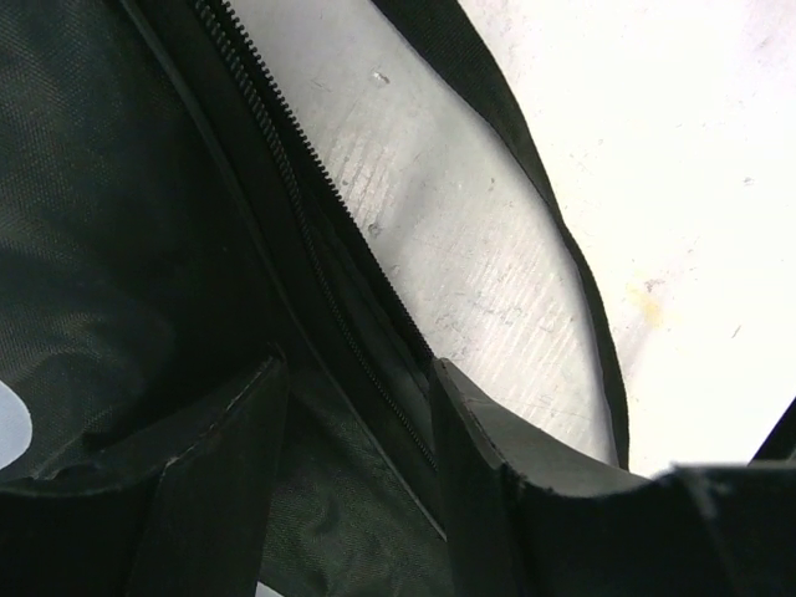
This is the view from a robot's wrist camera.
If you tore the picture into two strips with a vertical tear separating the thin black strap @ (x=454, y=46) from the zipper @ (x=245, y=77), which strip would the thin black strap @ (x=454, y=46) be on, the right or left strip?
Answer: right
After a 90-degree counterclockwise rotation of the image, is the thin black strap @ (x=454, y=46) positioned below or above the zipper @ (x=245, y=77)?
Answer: above
